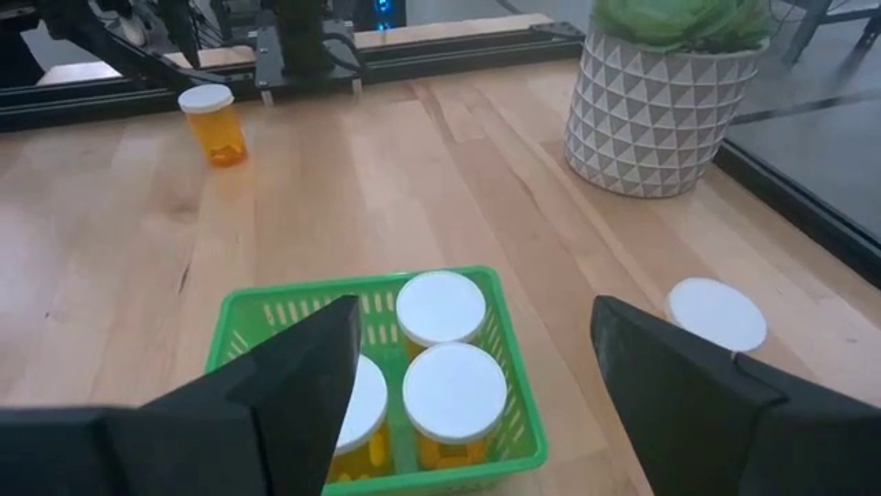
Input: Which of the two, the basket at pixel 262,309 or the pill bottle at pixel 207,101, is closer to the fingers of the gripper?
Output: The basket.
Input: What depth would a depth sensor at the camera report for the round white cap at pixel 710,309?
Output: 222 millimeters.
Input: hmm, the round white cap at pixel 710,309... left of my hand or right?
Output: Right.
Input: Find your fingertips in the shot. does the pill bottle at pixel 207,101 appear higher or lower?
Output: Higher.
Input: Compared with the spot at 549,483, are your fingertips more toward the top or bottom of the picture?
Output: Top.
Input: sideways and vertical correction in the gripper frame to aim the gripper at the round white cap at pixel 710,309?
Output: Right by 126 millimeters, down by 51 millimeters.
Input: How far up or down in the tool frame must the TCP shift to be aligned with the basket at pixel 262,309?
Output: Down by 64 millimeters.
